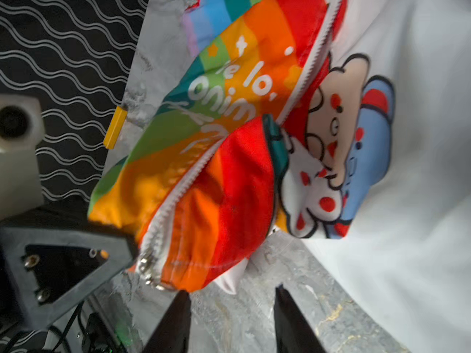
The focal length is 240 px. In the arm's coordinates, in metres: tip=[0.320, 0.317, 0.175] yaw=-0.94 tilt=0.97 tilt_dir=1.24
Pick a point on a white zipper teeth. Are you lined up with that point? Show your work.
White zipper teeth: pixel (151, 275)
Spot straight below the gripper: (339, 268)
Error right in the picture ≈ -0.068 m
Error up in the picture ≈ 0.004 m
Picture right, in the arm's axes = (cos(yaw), sin(yaw)) = (cos(-0.94), sin(-0.94)) = (0.590, -0.808)
Picture up, in the arm's axes = (-sin(yaw), cos(yaw)) = (0.808, 0.590)
Move = error right · picture right + error up · picture up = -0.068 · (0.590, -0.808) + 0.004 · (0.808, 0.590) = (-0.037, 0.057) m
Target = tip + move = (0.320, 0.317) + (-0.037, 0.057) = (0.283, 0.374) m
Length of the move = √((-0.037)² + 0.057²) = 0.068 m
Lined up (within 0.02 m)? 0.068 ≥ 0.02, so no
